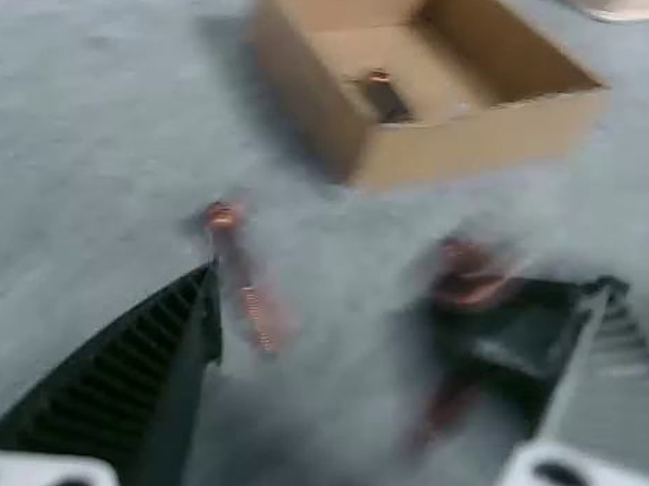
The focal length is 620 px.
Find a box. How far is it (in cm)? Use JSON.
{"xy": [481, 46], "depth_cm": 42.4}
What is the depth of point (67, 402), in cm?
8.9
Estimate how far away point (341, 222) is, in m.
0.29
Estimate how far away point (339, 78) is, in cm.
31.6
